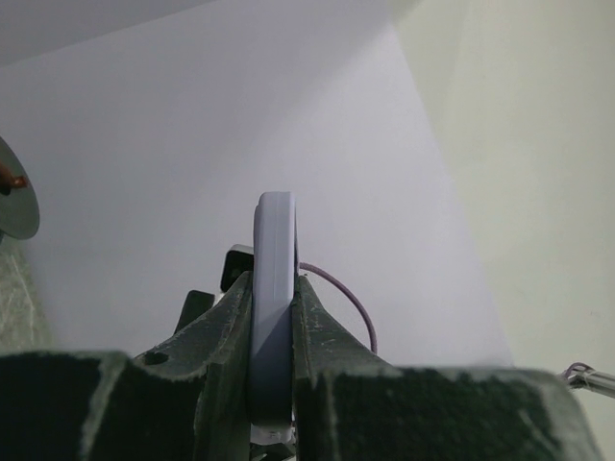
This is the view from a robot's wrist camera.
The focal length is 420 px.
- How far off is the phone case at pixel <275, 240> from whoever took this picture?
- 0.127 metres.
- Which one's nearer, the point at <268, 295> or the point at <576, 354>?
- The point at <268, 295>.
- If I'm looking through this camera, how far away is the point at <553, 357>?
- 1.017 metres.
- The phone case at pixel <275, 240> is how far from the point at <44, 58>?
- 0.939 metres.
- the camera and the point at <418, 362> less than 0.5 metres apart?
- No.
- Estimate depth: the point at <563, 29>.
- 1.067 metres.
